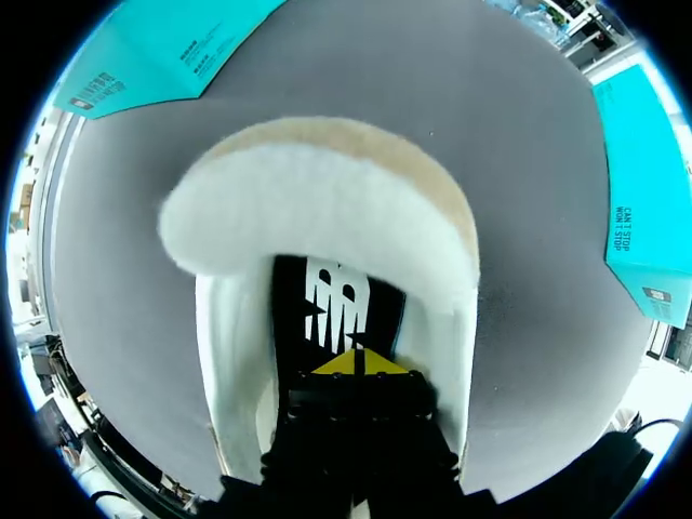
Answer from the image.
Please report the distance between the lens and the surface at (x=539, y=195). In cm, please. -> 13.2 cm
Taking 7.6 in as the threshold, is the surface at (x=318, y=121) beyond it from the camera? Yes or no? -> No
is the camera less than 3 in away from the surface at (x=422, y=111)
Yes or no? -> No
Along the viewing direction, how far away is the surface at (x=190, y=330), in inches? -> 5.4 in
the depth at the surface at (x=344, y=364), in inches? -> 3.5 in
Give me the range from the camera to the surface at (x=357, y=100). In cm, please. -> 12.3 cm
